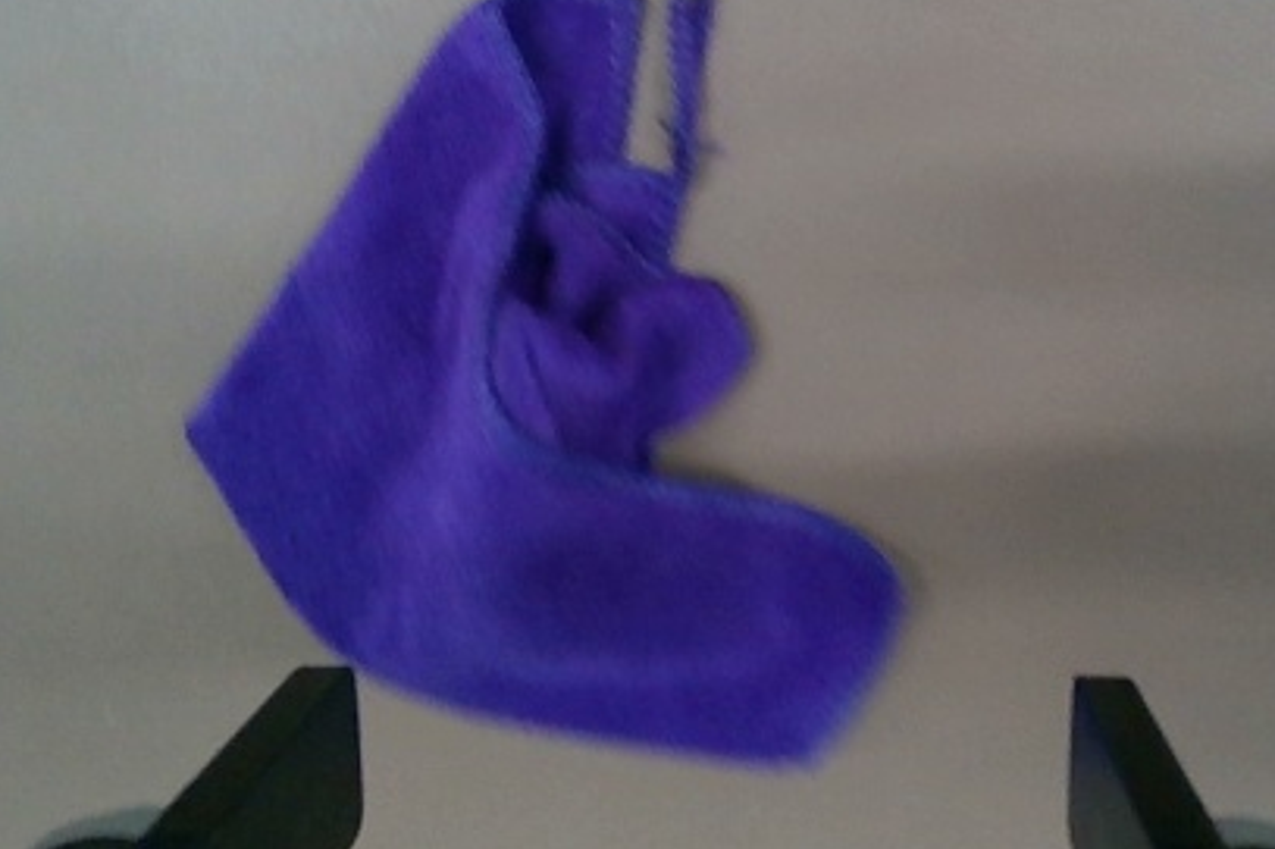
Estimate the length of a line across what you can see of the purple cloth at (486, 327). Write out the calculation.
True size: about 16.8 cm
Endpoints: (411, 88), (614, 737)
Size in pixels = sqrt((614 - 411)^2 + (737 - 88)^2) = 680 px
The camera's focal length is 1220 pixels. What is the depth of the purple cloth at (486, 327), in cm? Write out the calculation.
Distance = focal length * true size / size in pixels = 1220 * 16.8 / 680 = 30.1 cm
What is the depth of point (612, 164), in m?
0.285
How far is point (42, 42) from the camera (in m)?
0.290
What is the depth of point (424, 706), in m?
0.318
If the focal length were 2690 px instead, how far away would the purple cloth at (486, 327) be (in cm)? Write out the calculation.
Distance = focal length * true size / size in pixels = 2690 * 16.8 / 680 = 66.5 cm
